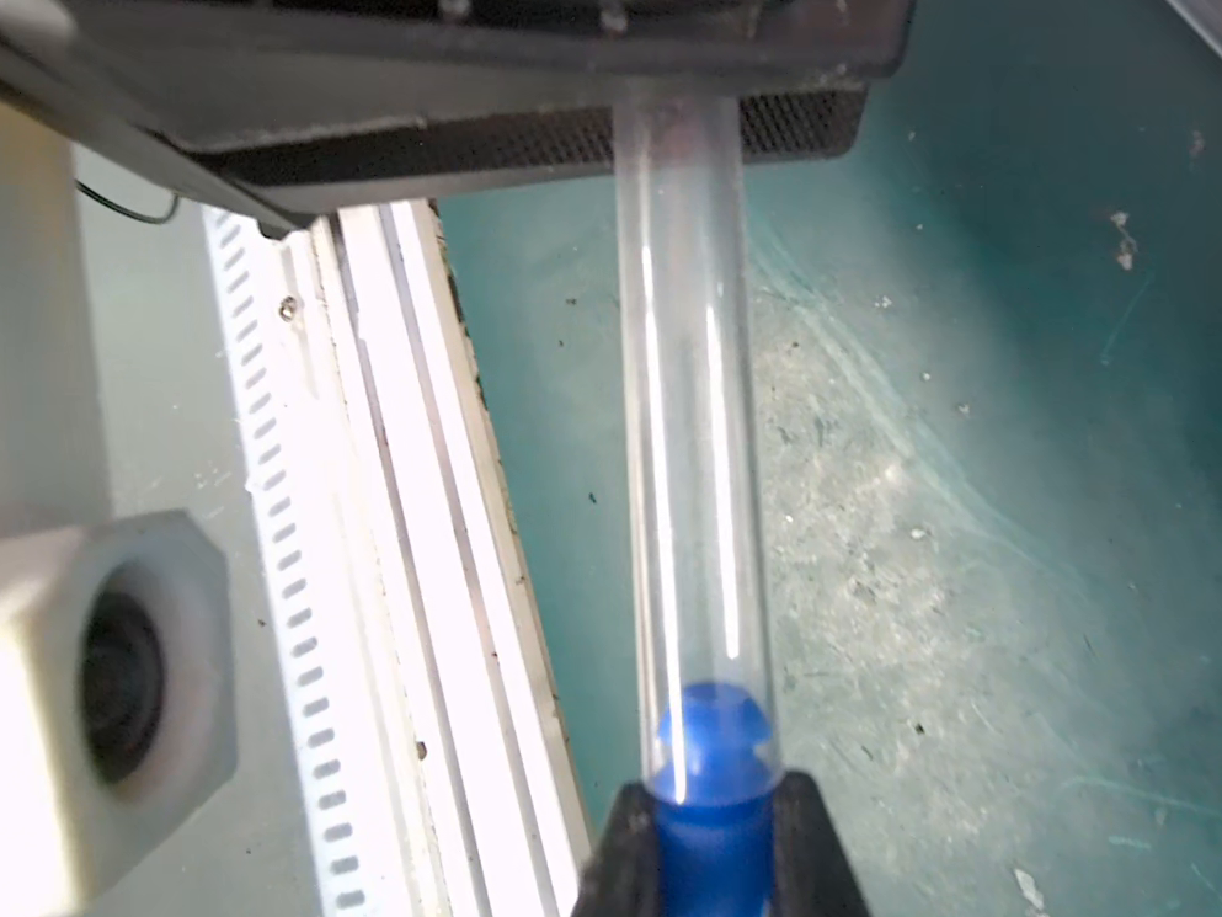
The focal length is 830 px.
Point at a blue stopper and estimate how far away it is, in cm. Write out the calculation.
Location: (714, 828)
Edge pixels: (656, 813), (771, 817)
Apparent size = √((771 − 656)² + (817 − 813)²) = 115 px
True size ≈ 1.2 cm
Depth = focal length × true size ÷ apparent size = 830 × 1.2 ÷ 115 = 8.7 cm
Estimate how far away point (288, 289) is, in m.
0.355
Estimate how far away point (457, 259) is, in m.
0.304
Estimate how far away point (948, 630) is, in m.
0.201
